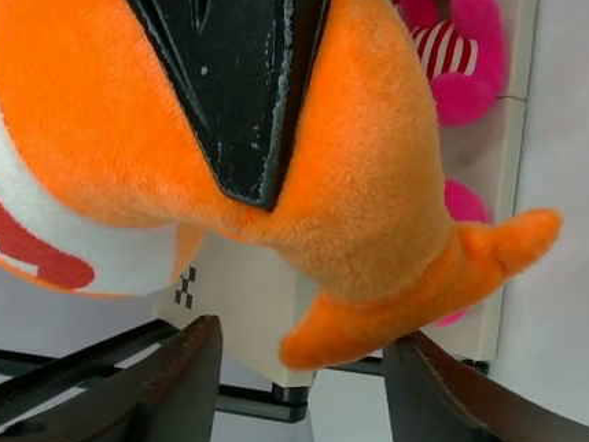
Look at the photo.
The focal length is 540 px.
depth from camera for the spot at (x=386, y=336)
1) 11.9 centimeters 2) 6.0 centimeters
1
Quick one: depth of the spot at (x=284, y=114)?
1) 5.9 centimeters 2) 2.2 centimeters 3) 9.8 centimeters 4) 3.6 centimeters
3
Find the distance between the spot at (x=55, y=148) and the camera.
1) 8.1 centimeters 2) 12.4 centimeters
2
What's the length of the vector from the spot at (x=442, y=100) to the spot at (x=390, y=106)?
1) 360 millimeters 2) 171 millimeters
1
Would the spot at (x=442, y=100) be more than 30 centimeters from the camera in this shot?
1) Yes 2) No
1
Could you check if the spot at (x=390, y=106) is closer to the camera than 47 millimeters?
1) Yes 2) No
2
